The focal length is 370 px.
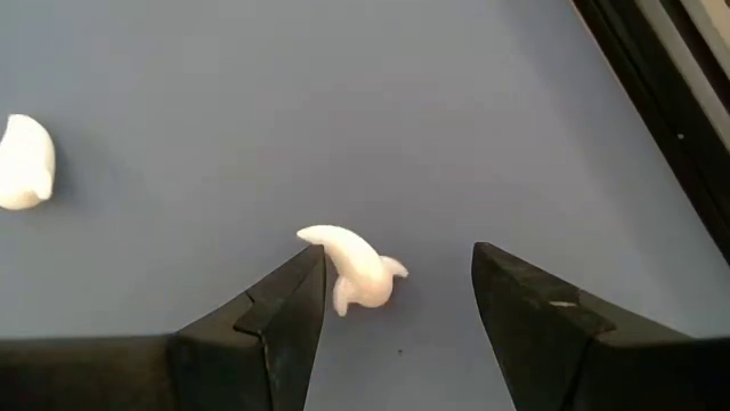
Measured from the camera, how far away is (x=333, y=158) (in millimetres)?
122

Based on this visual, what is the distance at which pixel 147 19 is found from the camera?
0.124 meters

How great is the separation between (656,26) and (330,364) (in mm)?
148

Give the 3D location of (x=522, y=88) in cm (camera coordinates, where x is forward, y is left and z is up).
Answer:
(12.9, -5.6, 4.1)

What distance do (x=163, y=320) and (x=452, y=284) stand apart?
91 millimetres

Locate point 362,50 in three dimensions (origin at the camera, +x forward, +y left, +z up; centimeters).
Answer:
(12.7, 0.1, 5.3)

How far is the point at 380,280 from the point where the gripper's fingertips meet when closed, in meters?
0.008

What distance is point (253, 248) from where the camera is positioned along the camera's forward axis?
0.117 metres

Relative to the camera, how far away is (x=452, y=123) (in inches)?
4.96

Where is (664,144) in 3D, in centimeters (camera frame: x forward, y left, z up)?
(12.7, -10.4, 2.1)

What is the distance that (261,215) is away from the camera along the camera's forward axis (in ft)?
0.390

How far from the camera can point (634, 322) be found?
6.3cm

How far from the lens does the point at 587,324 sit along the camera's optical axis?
6.2 centimetres

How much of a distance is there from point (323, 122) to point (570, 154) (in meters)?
0.086

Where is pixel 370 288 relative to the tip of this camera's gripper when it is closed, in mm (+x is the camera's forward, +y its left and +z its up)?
(3, 9, -7)

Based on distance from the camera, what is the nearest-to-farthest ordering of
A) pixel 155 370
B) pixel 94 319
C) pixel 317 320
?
pixel 155 370 → pixel 317 320 → pixel 94 319

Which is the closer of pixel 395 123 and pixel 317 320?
pixel 317 320

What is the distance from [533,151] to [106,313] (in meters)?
0.147

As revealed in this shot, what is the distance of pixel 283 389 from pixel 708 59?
0.152 meters

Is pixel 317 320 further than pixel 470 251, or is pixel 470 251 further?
pixel 470 251

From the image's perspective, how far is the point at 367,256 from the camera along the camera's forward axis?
11.3 cm

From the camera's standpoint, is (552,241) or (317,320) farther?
(552,241)

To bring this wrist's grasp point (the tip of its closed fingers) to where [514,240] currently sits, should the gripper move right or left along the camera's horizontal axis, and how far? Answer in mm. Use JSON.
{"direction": "right", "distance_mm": 40}

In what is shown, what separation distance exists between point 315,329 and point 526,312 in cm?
4.9

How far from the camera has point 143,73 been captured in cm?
12.2

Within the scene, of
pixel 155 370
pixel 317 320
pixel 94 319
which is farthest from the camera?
pixel 94 319

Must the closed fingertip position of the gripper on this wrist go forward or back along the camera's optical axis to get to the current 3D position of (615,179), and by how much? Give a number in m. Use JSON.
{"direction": "forward", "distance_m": 0.018}
